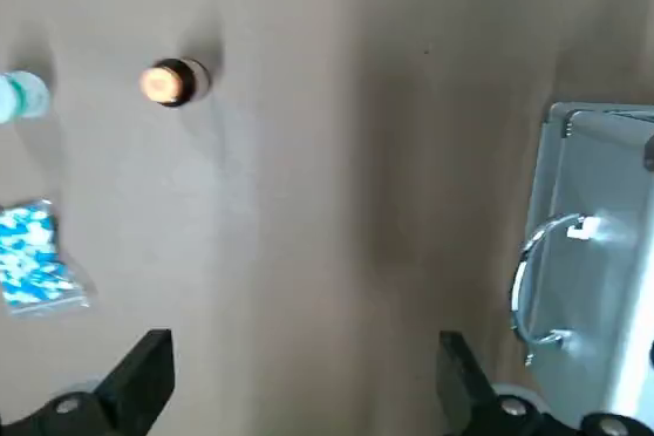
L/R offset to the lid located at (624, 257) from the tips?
right: 19.6 cm
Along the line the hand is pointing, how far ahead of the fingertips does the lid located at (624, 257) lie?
around 14.2 cm
